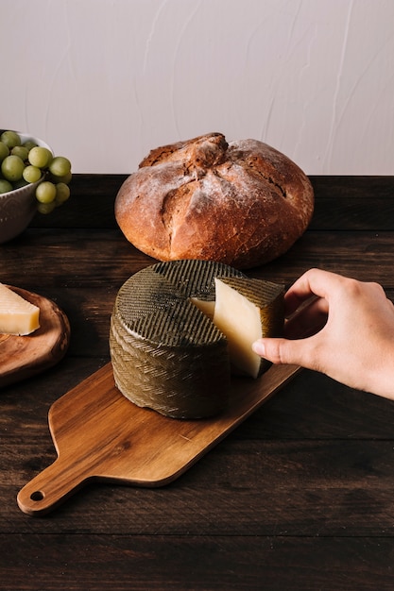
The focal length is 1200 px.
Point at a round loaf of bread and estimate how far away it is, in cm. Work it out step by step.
Pixel: (215, 201)
Opposite edges: (115, 203), (312, 201)
Apparent size = √((312 − 115)² + (203 − 201)²) = 197 px
Physical size ≈ 24.4 cm
Depth = focal length × physical size / apparent size = 1200 × 24.4 / 197 = 148.6 cm
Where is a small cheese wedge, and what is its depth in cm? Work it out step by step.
Pixel: (248, 318)
Opposite edges: (247, 278), (248, 375)
Apparent size = √((248 − 247)² + (375 − 278)²) = 97 px
Physical size ≈ 9.9 cm
Depth = focal length × physical size / apparent size = 1200 × 9.9 / 97 = 122.5 cm
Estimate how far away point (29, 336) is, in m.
1.343
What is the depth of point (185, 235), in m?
1.467
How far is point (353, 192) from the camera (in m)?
1.687
